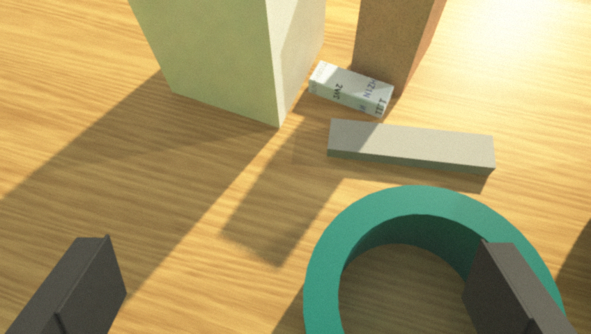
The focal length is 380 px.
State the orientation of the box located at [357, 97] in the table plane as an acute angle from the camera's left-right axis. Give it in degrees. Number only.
26
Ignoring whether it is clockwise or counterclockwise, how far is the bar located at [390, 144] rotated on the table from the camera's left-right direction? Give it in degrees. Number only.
8
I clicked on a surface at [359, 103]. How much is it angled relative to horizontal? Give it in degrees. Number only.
90
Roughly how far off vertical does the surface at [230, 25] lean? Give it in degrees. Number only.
0
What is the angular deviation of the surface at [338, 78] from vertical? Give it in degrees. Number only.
90
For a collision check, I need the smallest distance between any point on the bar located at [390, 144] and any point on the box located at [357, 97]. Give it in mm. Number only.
10
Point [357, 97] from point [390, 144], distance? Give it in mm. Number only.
38
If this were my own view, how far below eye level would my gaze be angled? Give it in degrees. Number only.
63
